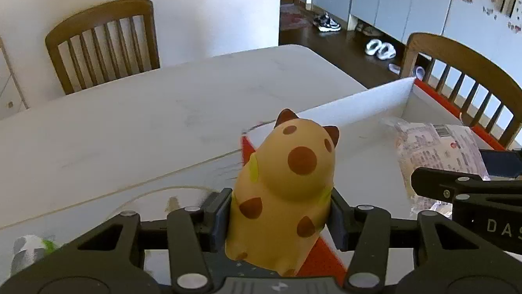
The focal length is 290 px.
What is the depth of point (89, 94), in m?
0.503
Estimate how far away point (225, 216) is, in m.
0.118
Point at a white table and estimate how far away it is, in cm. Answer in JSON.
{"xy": [124, 130], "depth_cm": 43.7}
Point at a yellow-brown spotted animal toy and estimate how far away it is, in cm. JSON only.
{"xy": [283, 184], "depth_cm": 11.3}
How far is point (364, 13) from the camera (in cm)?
239.9
